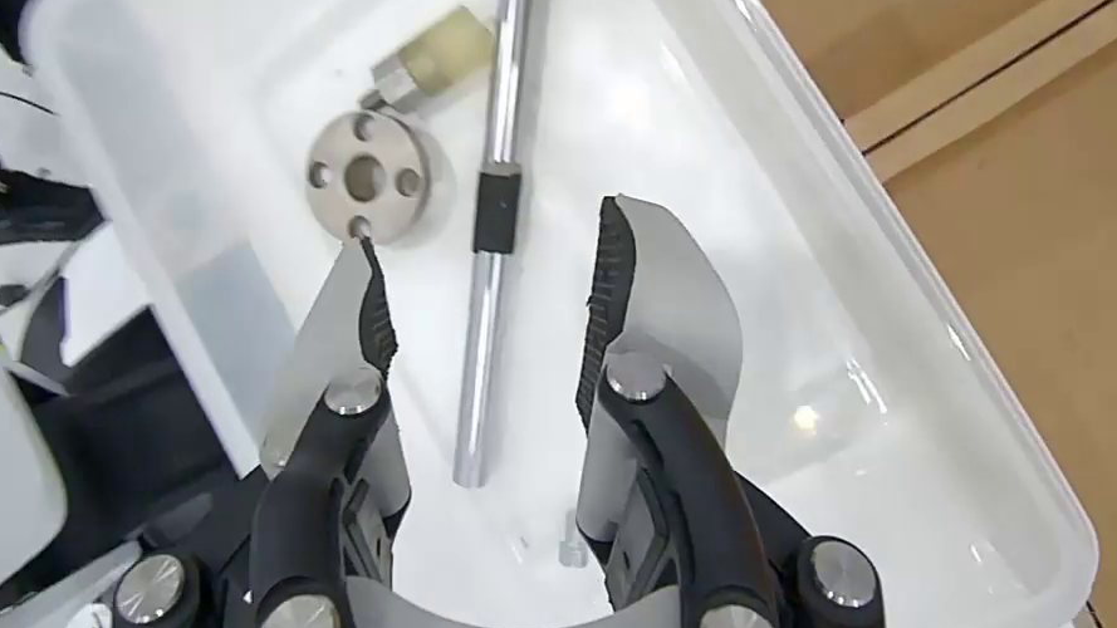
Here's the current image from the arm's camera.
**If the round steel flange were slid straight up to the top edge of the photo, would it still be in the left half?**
Yes.

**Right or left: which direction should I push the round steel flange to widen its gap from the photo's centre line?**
Left.

